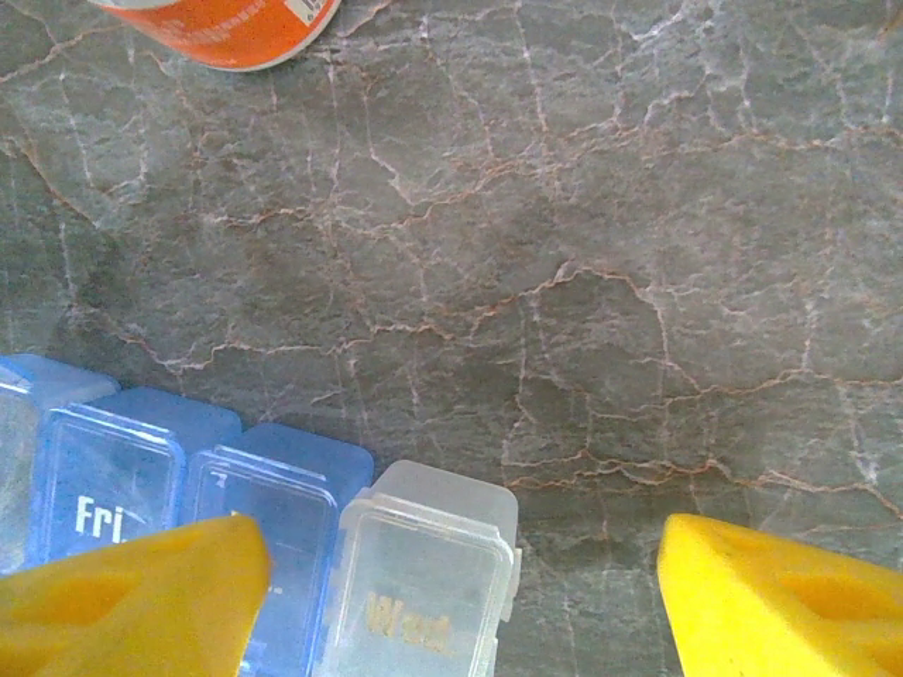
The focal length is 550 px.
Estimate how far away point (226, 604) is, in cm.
8.1
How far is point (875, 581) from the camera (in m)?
0.068
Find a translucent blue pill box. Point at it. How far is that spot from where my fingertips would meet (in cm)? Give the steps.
Where the fingertips would meet: pixel (459, 541), depth ≈ 9.3 cm
Translucent blue pill box: pixel (110, 459), depth ≈ 10.0 cm
Ahead = object depth - fingertip depth = 10.0 - 9.3 = 0.7 cm
Right of the fingertips ≈ -6.4 cm
Down from the fingertips ≈ -1.2 cm
Straight-line distance = √(ahead² + right² + down²) = √(0.7² + (-6.4)² + (-1.2)²) = 6.5 cm
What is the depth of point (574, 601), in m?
0.108
